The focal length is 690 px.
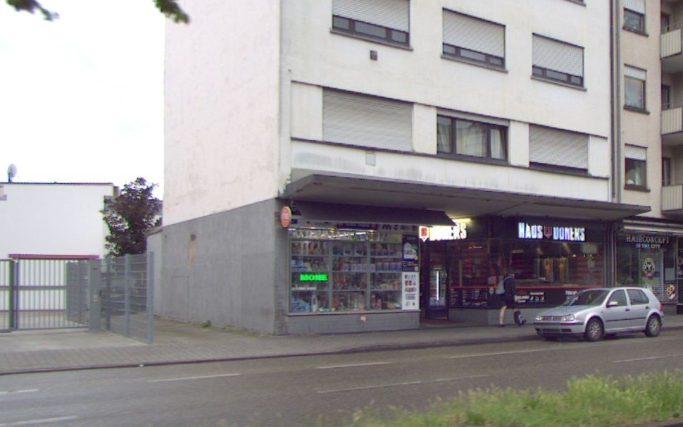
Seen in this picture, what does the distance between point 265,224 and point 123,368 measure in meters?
6.88

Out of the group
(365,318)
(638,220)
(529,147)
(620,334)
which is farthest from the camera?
(638,220)

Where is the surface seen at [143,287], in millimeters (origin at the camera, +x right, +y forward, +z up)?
(-4688, 17070, -1730)

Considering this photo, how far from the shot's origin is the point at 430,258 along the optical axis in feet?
88.1

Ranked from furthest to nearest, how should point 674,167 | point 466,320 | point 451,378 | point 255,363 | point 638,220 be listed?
point 674,167, point 638,220, point 466,320, point 255,363, point 451,378

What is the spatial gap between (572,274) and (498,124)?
679 centimetres

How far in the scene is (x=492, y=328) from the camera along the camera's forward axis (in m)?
19.2

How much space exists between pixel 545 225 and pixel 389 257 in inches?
248

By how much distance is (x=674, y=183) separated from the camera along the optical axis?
25212 millimetres

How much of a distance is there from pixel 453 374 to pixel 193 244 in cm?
1551

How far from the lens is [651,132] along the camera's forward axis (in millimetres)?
25925

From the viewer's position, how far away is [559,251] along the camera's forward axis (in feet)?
85.2

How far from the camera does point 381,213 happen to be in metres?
19.2

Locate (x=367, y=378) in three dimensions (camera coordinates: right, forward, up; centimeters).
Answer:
(39, 1007, -232)

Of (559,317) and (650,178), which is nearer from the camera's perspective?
(559,317)

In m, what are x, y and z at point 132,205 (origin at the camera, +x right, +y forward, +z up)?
(-12.00, 41.80, 0.41)

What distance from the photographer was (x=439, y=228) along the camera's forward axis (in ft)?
75.9

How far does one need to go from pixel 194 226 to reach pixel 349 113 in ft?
24.5

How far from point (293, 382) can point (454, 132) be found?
45.3ft

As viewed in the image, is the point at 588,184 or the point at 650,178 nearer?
the point at 588,184

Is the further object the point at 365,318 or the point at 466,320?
the point at 466,320

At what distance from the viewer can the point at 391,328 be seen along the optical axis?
18589 mm

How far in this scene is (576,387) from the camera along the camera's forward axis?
21.4ft
